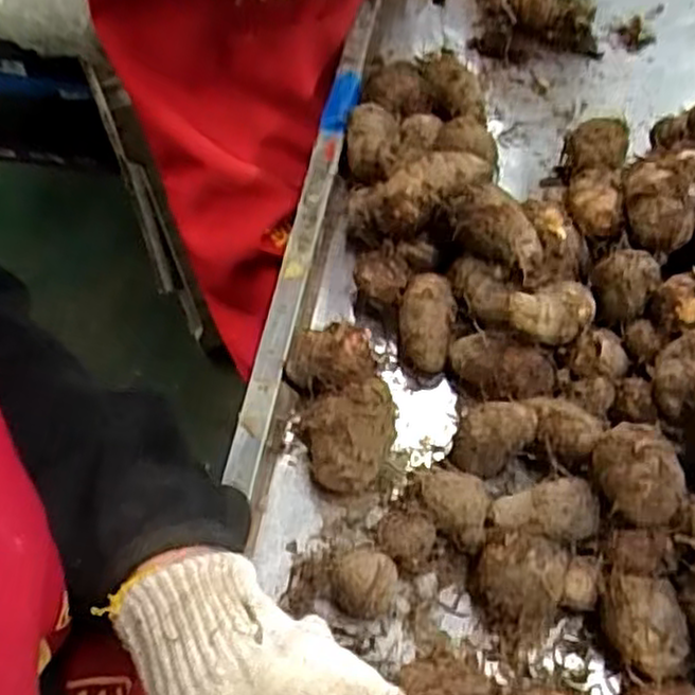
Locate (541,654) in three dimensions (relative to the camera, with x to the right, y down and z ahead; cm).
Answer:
(11.1, 17.5, 43.1)

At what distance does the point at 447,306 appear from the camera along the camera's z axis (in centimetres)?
53.5

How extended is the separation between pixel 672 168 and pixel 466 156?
0.14 meters

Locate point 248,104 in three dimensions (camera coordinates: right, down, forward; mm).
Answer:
(-90, -224, 761)

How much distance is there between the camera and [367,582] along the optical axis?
42.8 cm

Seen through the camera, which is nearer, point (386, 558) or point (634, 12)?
point (386, 558)

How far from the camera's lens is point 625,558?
43.3cm

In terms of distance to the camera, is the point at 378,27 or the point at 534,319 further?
the point at 378,27

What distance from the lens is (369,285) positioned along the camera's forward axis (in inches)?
21.52

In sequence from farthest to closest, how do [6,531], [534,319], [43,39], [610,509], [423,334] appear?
[43,39], [423,334], [534,319], [610,509], [6,531]

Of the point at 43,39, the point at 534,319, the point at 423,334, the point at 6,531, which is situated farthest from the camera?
the point at 43,39

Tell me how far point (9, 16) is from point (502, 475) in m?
0.91

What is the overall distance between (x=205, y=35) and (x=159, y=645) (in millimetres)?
603

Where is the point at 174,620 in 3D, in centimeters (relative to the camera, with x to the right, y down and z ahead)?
(-5.8, 9.2, 26.4)

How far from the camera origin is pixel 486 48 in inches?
29.54

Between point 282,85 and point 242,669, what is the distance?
1.908 feet

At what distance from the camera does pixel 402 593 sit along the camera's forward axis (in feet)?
1.51

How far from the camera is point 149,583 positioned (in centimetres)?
26.9

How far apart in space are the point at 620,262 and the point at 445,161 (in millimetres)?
143

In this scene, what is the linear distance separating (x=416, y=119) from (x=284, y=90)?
147 millimetres

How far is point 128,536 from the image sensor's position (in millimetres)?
278

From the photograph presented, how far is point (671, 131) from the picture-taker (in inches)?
24.62

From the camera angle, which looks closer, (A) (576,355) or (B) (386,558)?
(B) (386,558)
